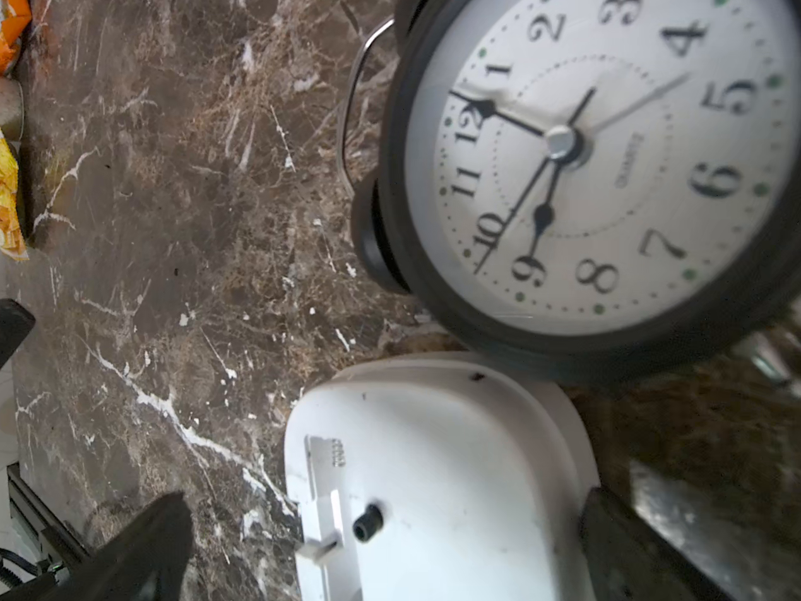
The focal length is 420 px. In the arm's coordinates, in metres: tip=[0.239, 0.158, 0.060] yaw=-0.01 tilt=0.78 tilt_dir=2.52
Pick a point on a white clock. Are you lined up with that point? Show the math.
White clock: pixel (442, 487)
Spot straight below the gripper: (420, 488)
Offset right in the image ≈ 0.006 m
Offset up in the image ≈ 0.002 m
Image right, in the arm's axes = (cos(yaw), sin(yaw)) = (cos(-0.01), sin(-0.01)) = (1.000, -0.010)
Image up, in the arm's axes = (-sin(yaw), cos(yaw)) = (0.010, 1.000)
Move = offset right · image right + offset up · image up = 0.006 · (1.000, -0.010) + 0.002 · (0.010, 1.000) = (0.006, 0.002) m
Target = tip + move = (0.239, 0.158) + (0.006, 0.002) = (0.245, 0.160) m
Length of the move = √(0.006² + 0.002²) = 0.006 m
Lined up (within 0.02 m)? 0.006 < 0.02, so yes
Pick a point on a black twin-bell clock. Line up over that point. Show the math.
Black twin-bell clock: pixel (626, 140)
Spot straight below the gripper: (420, 488)
Offset right in the image ≈ 0.042 m
Offset up in the image ≈ 0.073 m
Image right, in the arm's axes = (cos(yaw), sin(yaw)) = (cos(-0.01), sin(-0.01)) = (1.000, -0.010)
Image up, in the arm's axes = (-sin(yaw), cos(yaw)) = (0.010, 1.000)
Move = offset right · image right + offset up · image up = 0.042 · (1.000, -0.010) + 0.073 · (0.010, 1.000) = (0.043, 0.073) m
Target = tip + move = (0.239, 0.158) + (0.043, 0.073) = (0.282, 0.231) m
Length of the move = √(0.043² + 0.073²) = 0.085 m
Lined up already (within 0.02 m)? 0.085 ≥ 0.02, so no
